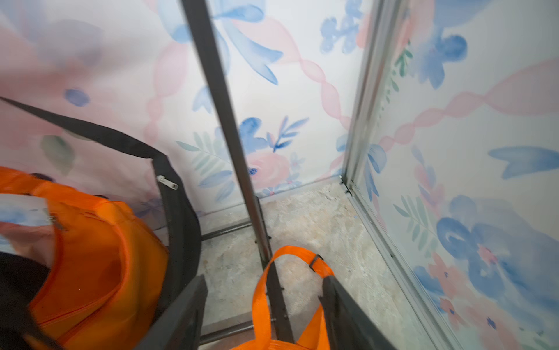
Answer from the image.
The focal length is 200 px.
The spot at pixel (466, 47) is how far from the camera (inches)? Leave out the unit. 8.4
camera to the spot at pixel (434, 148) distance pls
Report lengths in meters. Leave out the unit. 0.283
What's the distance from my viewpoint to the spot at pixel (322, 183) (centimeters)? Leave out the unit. 53.1
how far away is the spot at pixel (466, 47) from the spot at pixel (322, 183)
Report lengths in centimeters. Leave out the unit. 35.8
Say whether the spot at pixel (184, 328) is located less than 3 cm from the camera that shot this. Nope.
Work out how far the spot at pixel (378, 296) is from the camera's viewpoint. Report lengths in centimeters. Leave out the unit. 36.0
